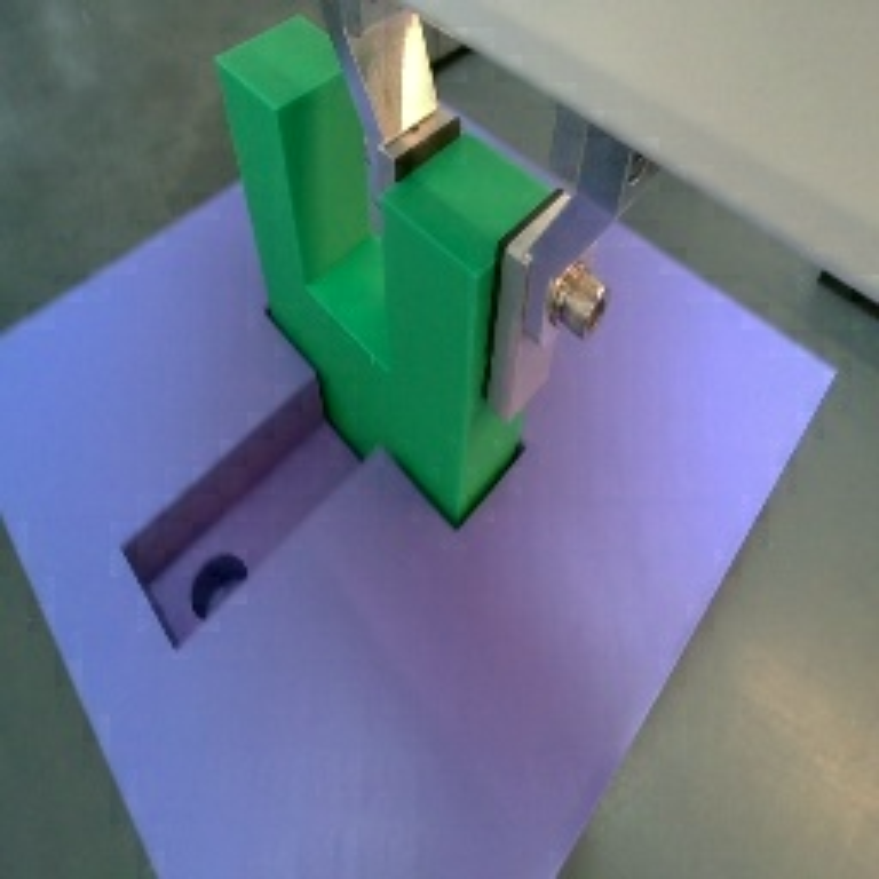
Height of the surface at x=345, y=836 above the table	5.2 cm.
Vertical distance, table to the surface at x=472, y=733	5.2 cm.
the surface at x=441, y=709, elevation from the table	5.2 cm.
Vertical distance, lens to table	19.4 cm.
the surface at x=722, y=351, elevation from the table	5.4 cm.
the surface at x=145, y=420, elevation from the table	5.2 cm.
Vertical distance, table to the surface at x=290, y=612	5.2 cm.
